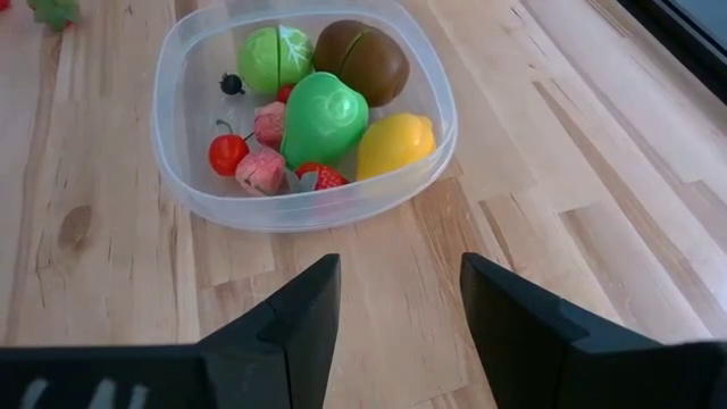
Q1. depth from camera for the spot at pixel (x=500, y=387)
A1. Approx. 8.2 cm.

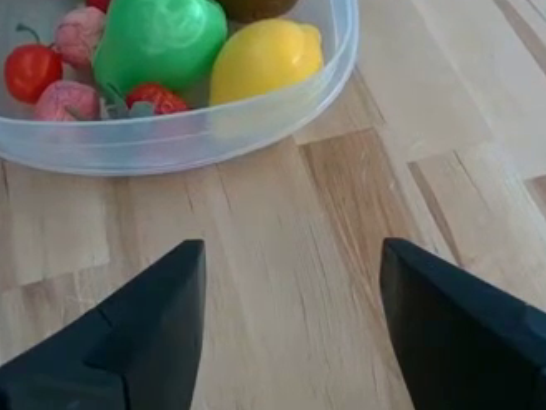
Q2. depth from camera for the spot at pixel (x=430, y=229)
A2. Approx. 22.5 cm.

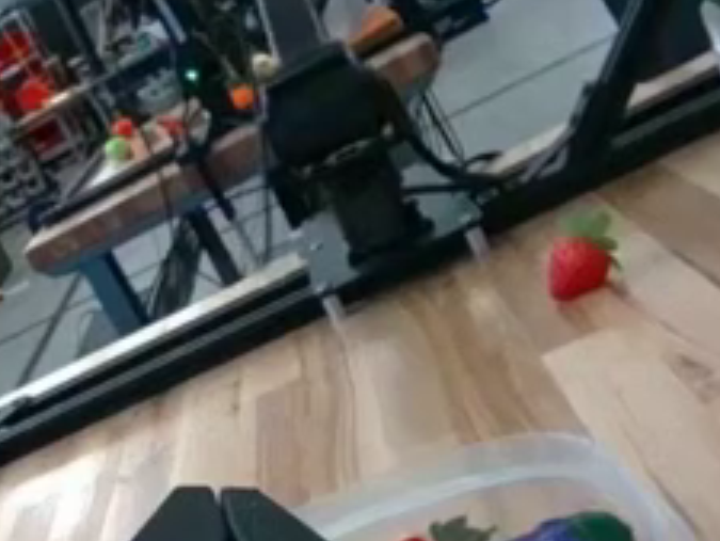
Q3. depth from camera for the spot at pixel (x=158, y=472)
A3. Approx. 66.5 cm.

